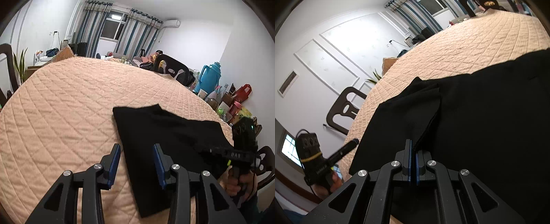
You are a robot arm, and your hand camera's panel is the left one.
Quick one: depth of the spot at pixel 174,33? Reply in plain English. Estimated at 2.686 m.
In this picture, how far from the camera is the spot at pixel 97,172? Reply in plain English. I'd estimate 0.070 m.
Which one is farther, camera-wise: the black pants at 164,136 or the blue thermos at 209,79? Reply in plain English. The more distant is the blue thermos.
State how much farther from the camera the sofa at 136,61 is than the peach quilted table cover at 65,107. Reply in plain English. Depth difference is 2.938 m.
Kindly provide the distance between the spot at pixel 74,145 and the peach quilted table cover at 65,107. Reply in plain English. Roughly 0.096 m.
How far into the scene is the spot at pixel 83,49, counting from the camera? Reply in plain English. Around 2.824 m.
